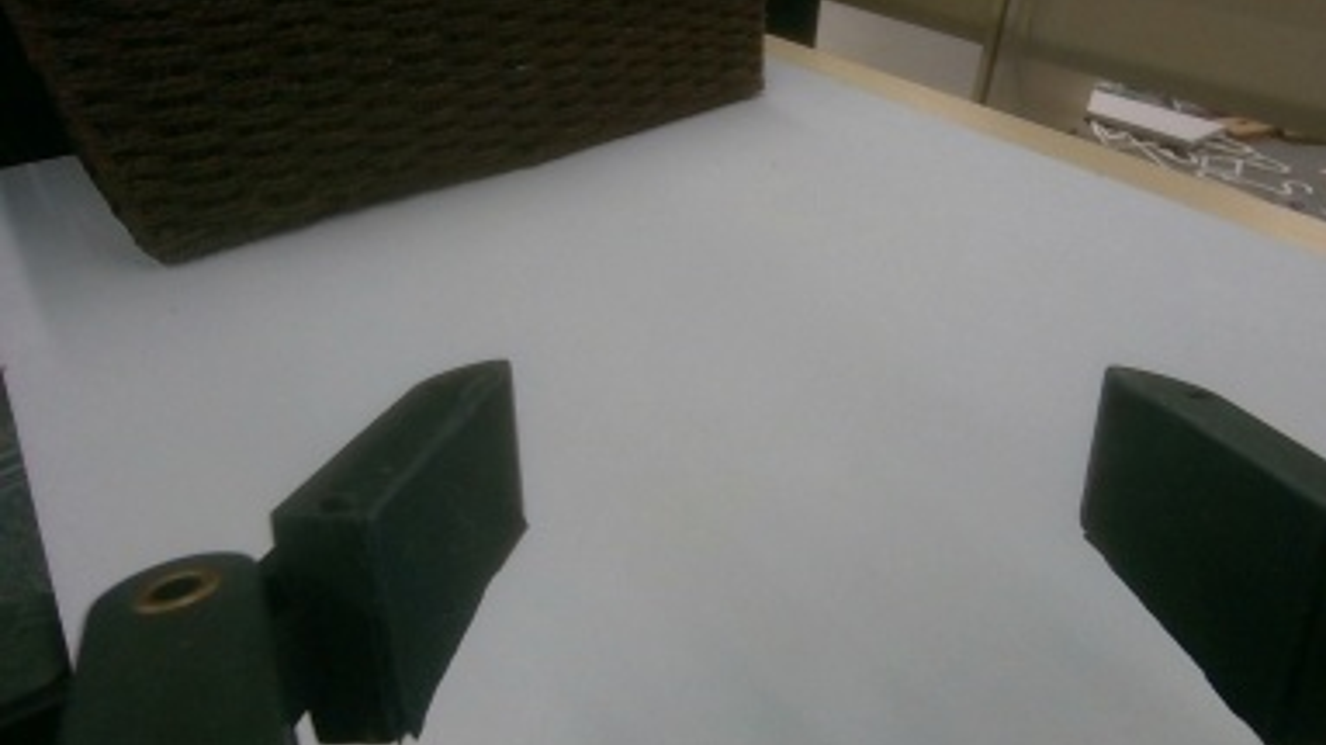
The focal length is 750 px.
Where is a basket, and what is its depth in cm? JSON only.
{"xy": [292, 81], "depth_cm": 33.4}
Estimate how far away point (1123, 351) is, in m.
0.309
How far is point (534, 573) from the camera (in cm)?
22.1
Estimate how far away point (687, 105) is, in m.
0.484
